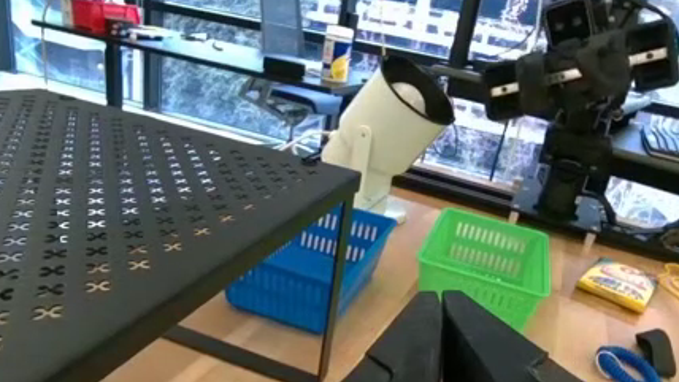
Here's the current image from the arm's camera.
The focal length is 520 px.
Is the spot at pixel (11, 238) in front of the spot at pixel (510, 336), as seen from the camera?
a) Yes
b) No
b) No
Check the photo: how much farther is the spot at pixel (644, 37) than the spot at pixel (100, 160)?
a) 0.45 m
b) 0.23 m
b) 0.23 m
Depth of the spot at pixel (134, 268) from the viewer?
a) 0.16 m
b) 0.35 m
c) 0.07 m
a) 0.16 m
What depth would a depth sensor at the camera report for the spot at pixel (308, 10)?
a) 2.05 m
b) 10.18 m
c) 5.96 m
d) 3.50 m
d) 3.50 m
